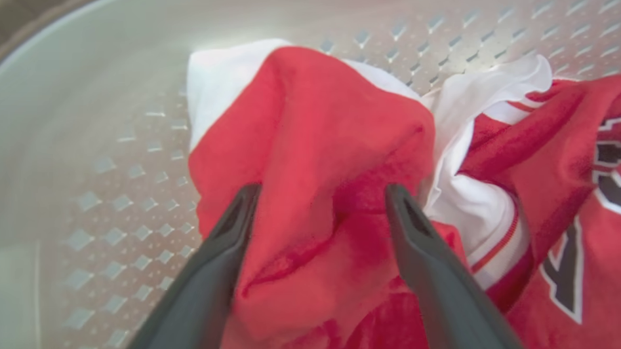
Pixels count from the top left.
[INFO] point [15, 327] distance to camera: 90 millimetres
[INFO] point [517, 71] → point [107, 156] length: 166 millimetres
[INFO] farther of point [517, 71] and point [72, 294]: point [517, 71]
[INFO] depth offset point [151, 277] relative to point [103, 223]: 23 millimetres
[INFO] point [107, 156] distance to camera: 104 millimetres
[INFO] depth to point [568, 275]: 104 millimetres
